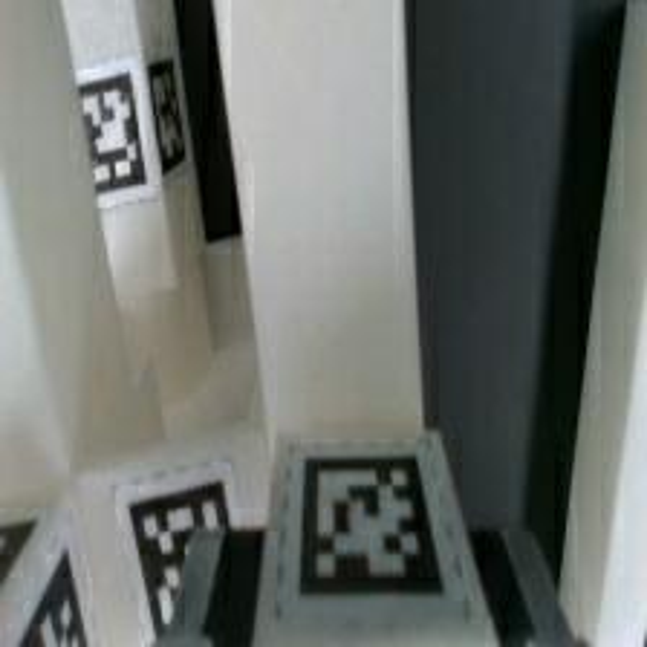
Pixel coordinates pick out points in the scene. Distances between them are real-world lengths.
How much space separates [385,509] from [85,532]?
2.59 inches

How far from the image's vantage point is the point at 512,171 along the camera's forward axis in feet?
0.59

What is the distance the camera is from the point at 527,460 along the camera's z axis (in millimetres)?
203

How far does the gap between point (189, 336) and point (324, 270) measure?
0.10m

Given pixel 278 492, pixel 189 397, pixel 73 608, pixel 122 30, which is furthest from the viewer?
pixel 189 397

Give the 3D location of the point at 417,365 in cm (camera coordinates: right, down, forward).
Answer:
(1.8, 0.5, 9.0)

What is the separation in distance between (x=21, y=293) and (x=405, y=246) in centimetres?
7.2

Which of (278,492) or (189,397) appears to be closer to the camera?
(278,492)

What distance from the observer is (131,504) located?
0.09 m

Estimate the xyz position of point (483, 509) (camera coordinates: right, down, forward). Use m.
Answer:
(0.071, 0.049, 0.207)

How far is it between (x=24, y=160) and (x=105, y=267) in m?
0.03

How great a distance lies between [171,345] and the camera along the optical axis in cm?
16.0

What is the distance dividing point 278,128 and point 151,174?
0.288 feet

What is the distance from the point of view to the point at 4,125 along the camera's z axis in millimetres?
83

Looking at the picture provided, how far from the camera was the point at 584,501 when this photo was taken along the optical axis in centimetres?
18.2

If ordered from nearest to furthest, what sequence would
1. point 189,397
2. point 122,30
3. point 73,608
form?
point 73,608
point 122,30
point 189,397

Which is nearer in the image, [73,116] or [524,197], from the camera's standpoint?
[73,116]

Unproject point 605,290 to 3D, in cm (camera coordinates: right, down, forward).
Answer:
(10.1, -0.6, 16.6)

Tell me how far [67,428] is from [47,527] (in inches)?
0.44

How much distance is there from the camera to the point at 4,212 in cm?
8.2

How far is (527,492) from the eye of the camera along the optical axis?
20.5 cm

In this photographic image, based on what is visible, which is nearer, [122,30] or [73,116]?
[73,116]

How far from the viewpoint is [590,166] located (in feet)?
0.58
